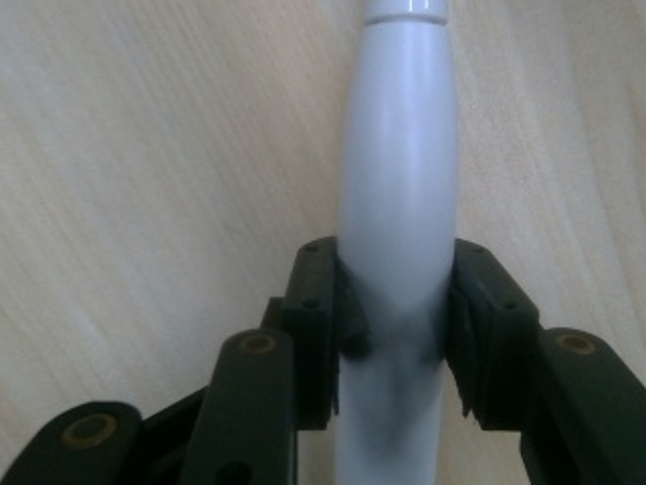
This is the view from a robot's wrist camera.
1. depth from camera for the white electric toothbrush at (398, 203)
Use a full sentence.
The range from the camera to the white electric toothbrush at (398, 203) is 0.082 m.
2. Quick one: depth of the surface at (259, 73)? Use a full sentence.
The distance between the lens and the surface at (259, 73) is 0.113 m.
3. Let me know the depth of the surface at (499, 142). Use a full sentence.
The range from the camera to the surface at (499, 142) is 0.113 m.
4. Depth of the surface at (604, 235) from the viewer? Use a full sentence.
From where the picture was taken, the surface at (604, 235) is about 0.117 m away.
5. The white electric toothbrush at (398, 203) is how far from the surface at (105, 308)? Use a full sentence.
The distance separating the surface at (105, 308) and the white electric toothbrush at (398, 203) is roughly 0.094 m.
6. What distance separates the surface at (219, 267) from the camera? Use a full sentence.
The estimated depth of the surface at (219, 267) from the camera is 0.125 m.
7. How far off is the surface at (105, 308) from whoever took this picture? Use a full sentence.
The photo places the surface at (105, 308) at a depth of 0.130 m.
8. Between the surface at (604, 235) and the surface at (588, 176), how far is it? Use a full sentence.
A straight line from the surface at (588, 176) to the surface at (604, 235) would be 0.017 m long.
